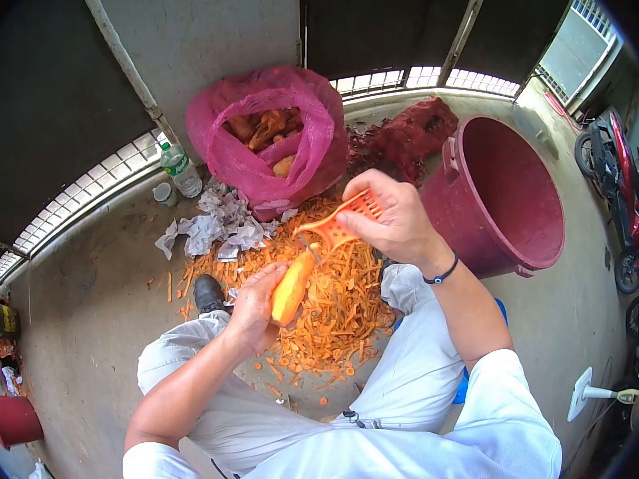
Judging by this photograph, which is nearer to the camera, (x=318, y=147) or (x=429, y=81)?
(x=318, y=147)

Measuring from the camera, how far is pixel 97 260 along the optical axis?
0.847 m

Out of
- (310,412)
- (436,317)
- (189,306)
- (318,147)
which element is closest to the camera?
(436,317)

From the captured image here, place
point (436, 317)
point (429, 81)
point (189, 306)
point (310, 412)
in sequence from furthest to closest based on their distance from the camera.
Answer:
point (429, 81) > point (189, 306) > point (310, 412) > point (436, 317)

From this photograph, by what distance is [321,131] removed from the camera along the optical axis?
564 mm

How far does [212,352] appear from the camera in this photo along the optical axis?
27.1 cm

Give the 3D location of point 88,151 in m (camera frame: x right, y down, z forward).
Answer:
(-1.121, -0.446, 0.732)

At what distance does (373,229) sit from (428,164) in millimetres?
984

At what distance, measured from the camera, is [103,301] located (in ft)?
2.590

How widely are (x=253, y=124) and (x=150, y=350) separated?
63.8 cm

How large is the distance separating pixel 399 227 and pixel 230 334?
235 millimetres

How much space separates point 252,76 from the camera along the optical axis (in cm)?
62.0

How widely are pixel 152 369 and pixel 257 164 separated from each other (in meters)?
0.521

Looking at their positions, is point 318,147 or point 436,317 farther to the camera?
point 318,147

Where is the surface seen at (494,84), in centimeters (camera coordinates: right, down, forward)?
(139.4, -121.0, 126.0)

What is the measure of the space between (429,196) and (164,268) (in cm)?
98.8

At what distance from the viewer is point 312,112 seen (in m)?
0.538

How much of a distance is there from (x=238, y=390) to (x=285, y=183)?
51.3 centimetres

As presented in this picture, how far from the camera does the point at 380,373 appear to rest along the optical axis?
0.418m

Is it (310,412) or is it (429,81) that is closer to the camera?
(310,412)

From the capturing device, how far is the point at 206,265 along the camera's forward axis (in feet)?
2.820

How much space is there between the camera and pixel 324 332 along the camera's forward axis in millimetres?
755

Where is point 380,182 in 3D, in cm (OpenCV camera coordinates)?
(6.4, -5.9, 24.6)
